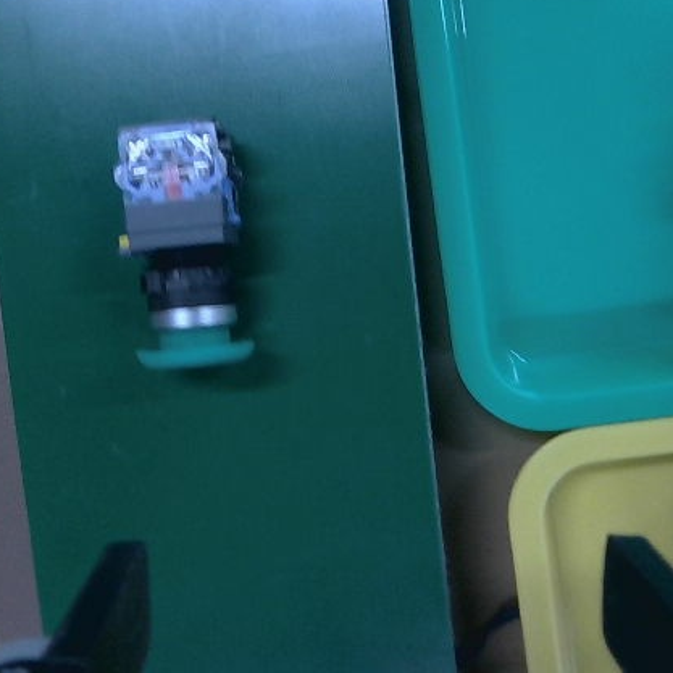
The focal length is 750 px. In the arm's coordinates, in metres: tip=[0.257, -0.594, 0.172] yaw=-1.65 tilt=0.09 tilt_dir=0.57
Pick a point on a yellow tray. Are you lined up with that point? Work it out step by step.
Yellow tray: pixel (601, 480)
Spot straight below the gripper: (368, 447)
Gap right in the image ≈ 0.101 m
Gap up in the image ≈ -0.031 m
Image right, in the arm's axes = (cos(yaw), sin(yaw)) = (cos(-1.65), sin(-1.65)) = (-0.079, -0.997)
Image up, in the arm's axes = (-sin(yaw), cos(yaw)) = (0.997, -0.079)
Move = gap right * image right + gap up * image up = 0.101 * (-0.079, -0.997) + (-0.031) * (0.997, -0.079) = (-0.039, -0.098) m
New position = tip + move = (0.257, -0.594) + (-0.039, -0.098) = (0.218, -0.692) m
Distance to move = sqrt((-0.039)^2 + (-0.098)^2) = 0.105 m
Lined up (within 0.02 m)? 0.105 >= 0.02, so no
